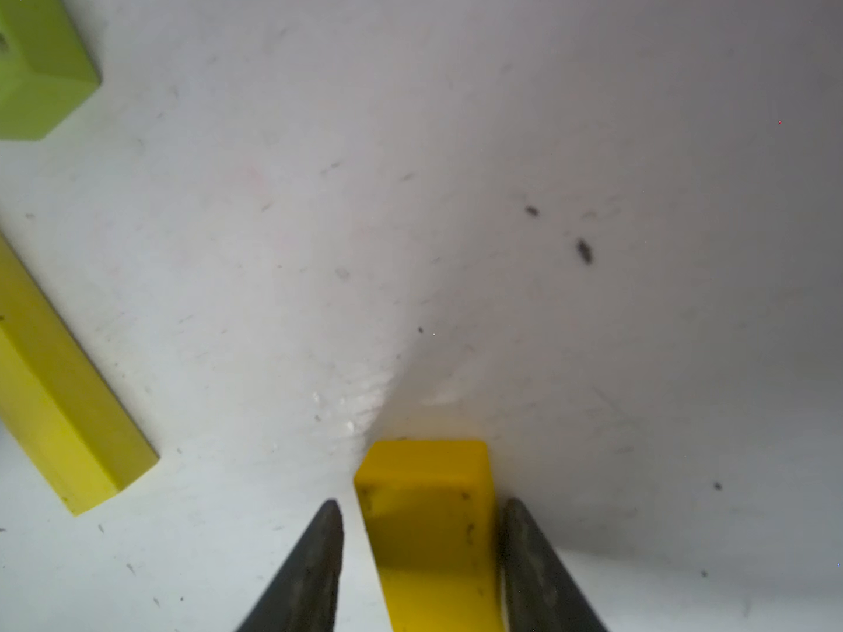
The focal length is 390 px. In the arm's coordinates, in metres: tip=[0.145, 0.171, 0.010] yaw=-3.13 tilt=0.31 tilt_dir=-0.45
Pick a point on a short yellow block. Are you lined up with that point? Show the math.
Short yellow block: at (427, 497)
Where the gripper would land: (415, 522)
Gap right in the image ≈ 0.005 m
Gap up in the image ≈ 0.017 m
Image right, in the arm's axes = (cos(yaw), sin(yaw)) = (cos(-3.13), sin(-3.13)) = (-1.000, -0.012)
Image up, in the arm's axes = (-sin(yaw), cos(yaw)) = (0.012, -1.000)
Move = gap right * image right + gap up * image up = 0.005 * (-1.000, -0.012) + 0.017 * (0.012, -1.000) = (-0.005, -0.017) m
New position = tip + move = (0.145, 0.171) + (-0.005, -0.017) = (0.140, 0.154) m
Length of the move = sqrt((-0.005)^2 + (-0.017)^2) = 0.018 m
Lined up (within 0.02 m)? 0.018 < 0.02, so yes
